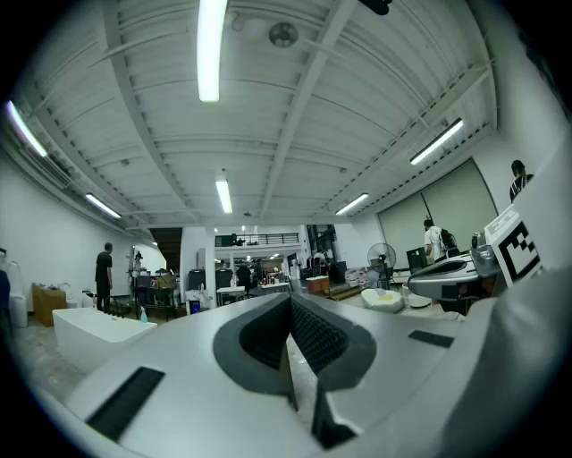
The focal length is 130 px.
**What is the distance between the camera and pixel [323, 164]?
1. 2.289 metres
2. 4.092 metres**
1. 2.289 metres

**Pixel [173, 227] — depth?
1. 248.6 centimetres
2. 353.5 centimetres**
2. 353.5 centimetres

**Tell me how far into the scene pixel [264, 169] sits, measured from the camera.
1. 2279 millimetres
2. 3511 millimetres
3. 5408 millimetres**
1. 2279 millimetres

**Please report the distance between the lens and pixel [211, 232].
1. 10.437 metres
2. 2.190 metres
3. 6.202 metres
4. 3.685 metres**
4. 3.685 metres

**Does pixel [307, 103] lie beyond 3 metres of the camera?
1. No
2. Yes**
1. No

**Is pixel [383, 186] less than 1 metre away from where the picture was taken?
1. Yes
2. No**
2. No

